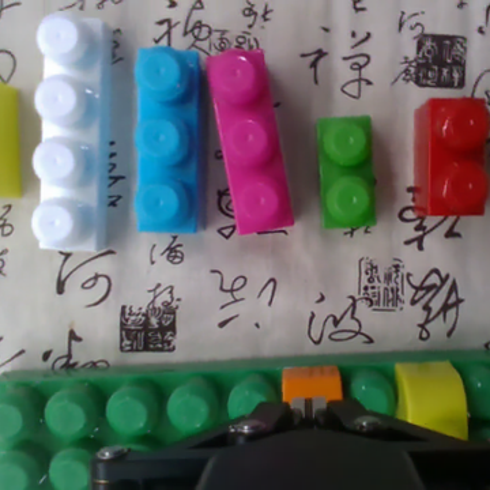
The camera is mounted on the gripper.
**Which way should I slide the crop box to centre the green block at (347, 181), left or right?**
right

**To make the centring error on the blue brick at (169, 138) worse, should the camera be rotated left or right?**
right

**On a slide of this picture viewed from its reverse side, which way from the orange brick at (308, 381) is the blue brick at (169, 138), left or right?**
right

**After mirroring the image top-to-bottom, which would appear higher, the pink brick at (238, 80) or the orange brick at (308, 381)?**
the orange brick

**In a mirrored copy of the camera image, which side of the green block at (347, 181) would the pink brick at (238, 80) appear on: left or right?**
right

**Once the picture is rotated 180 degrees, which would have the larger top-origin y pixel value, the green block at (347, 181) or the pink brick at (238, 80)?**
the pink brick

